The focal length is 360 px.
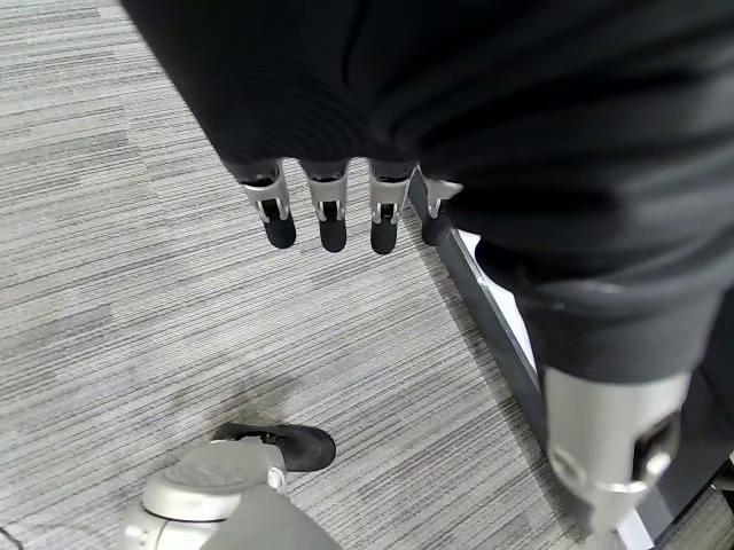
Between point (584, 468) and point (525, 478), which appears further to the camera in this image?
point (525, 478)

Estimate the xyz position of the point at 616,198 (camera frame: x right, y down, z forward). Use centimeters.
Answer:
(2.9, -1.2, 4.2)

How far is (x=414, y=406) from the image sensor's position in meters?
0.64

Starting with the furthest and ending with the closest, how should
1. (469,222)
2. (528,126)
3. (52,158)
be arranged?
(52,158) > (469,222) > (528,126)

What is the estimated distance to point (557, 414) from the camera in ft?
0.24

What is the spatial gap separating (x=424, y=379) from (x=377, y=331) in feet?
0.41

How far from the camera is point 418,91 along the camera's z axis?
5.5cm

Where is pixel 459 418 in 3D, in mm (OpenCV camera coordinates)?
(155, 226, 657)

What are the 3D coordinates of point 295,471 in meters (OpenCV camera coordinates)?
(-0.121, 0.268, 0.547)

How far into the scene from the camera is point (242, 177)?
115 mm

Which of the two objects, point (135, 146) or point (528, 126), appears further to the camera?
point (135, 146)

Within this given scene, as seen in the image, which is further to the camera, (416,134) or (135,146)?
(135,146)

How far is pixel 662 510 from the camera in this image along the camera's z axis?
0.55 meters

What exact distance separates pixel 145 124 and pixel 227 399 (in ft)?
1.73

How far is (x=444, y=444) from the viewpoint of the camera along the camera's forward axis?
0.64 m

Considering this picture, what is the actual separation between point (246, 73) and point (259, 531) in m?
0.25

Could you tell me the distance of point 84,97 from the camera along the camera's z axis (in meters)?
0.65

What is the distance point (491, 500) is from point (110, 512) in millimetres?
589

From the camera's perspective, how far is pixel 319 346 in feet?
2.05

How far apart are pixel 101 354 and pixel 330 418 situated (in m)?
0.36

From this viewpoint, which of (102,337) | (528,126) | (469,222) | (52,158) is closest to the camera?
(528,126)

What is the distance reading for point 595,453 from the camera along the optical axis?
72 millimetres

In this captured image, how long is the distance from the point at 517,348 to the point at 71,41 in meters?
0.99
